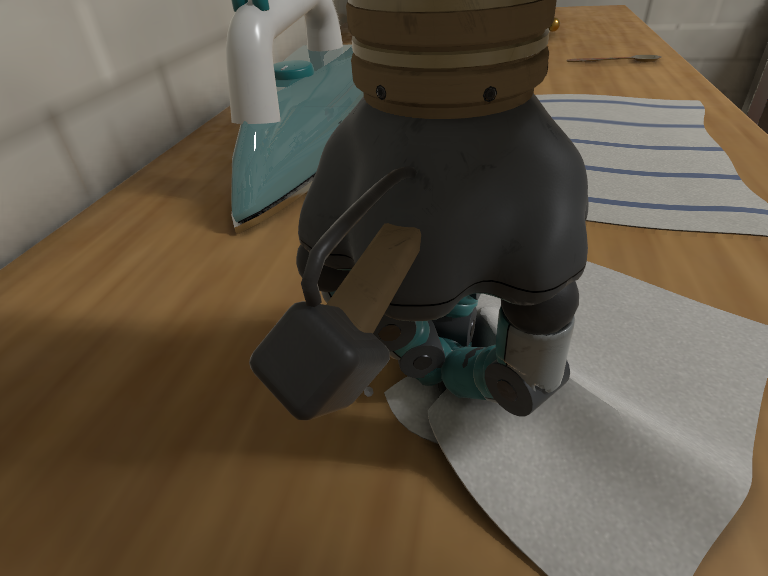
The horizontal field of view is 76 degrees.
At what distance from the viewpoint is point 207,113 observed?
1.956 feet

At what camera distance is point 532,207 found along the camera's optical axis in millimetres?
146

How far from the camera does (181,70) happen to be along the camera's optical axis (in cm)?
54.1

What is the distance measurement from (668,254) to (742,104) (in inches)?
50.85

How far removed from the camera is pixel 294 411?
0.299 feet

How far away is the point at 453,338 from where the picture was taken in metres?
0.233

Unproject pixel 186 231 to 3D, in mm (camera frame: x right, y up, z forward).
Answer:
(-152, 44, 377)

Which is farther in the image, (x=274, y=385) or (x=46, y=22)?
(x=46, y=22)

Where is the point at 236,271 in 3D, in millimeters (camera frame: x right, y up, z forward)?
(-100, 11, 329)

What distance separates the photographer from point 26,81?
364 mm

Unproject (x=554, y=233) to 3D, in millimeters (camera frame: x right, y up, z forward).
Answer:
(50, 16, 144)

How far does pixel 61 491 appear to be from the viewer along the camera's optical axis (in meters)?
0.207

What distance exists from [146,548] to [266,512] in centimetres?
4.5

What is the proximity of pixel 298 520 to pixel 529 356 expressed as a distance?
11.0 centimetres

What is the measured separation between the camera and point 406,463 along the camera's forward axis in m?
0.208

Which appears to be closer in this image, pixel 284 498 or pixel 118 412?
pixel 284 498

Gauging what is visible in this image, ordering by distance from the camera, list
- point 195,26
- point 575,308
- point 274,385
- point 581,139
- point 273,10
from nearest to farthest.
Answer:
1. point 274,385
2. point 575,308
3. point 273,10
4. point 581,139
5. point 195,26

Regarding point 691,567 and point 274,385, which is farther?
point 691,567

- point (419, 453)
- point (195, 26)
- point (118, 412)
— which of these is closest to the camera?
point (419, 453)

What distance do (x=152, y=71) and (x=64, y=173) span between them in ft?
0.520

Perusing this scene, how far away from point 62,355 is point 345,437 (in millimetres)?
174

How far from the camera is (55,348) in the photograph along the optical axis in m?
0.278

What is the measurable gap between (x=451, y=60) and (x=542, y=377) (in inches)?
4.22
